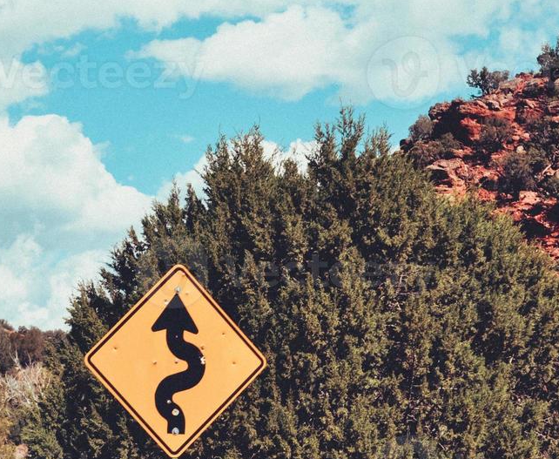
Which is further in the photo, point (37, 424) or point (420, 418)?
point (37, 424)

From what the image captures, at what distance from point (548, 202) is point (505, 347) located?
40.5 metres

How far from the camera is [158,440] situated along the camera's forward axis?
5964 mm

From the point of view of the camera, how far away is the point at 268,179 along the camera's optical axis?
14.4 meters

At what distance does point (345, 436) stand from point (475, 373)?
2.42 metres

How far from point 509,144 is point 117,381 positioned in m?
56.4

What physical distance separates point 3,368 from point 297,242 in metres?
72.5

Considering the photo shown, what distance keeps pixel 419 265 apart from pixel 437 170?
44.2 m

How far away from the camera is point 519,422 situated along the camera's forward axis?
12.7 meters

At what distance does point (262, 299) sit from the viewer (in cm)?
1285

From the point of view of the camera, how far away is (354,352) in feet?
40.1

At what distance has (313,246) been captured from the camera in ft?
44.1

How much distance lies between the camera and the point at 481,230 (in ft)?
46.8

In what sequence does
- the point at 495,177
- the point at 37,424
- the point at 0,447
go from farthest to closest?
the point at 495,177 > the point at 0,447 > the point at 37,424

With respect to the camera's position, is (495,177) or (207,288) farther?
(495,177)

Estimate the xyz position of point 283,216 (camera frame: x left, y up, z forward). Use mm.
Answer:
(-71, 205, 13322)

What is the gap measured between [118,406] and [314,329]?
11.6ft

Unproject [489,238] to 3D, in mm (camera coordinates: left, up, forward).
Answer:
(-3779, -151, 14359)

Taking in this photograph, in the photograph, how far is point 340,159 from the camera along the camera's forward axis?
14148 mm

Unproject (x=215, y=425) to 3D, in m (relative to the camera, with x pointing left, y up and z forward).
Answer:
(0.98, -3.00, 12.32)

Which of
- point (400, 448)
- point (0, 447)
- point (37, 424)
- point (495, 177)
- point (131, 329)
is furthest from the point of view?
point (495, 177)

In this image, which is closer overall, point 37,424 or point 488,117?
point 37,424

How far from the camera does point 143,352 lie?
6163 millimetres
